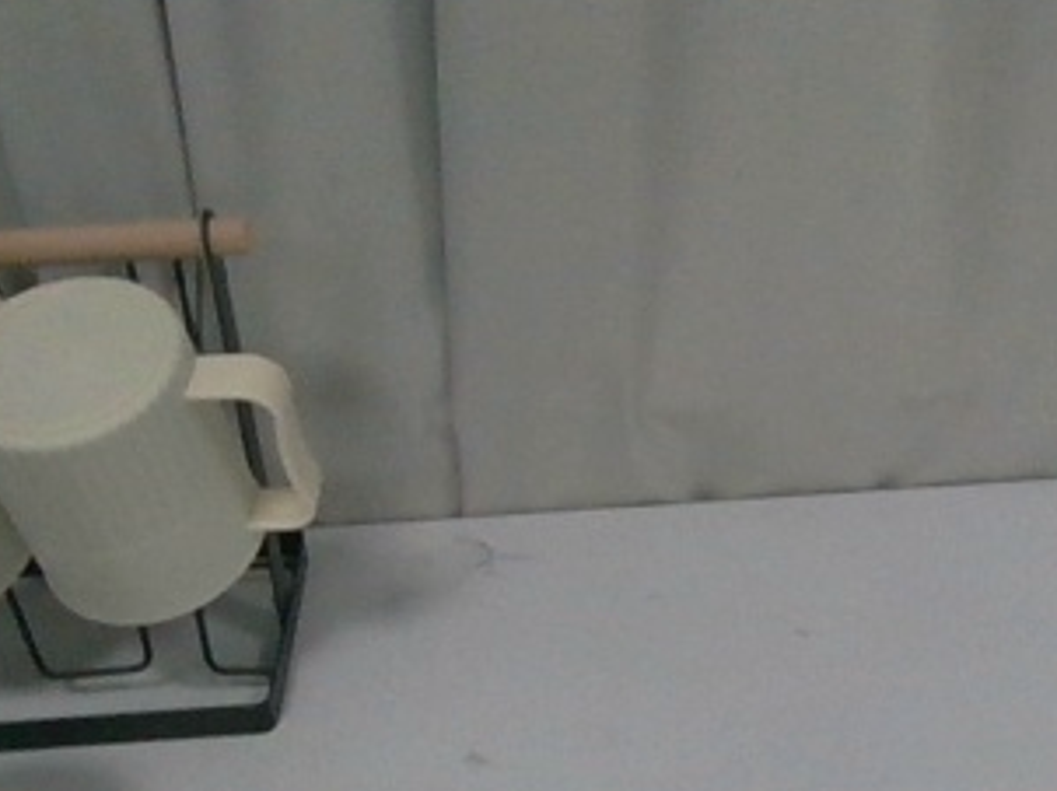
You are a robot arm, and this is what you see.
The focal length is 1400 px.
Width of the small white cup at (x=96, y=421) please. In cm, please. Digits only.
8.7
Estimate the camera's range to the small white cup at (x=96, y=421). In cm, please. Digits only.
42.6
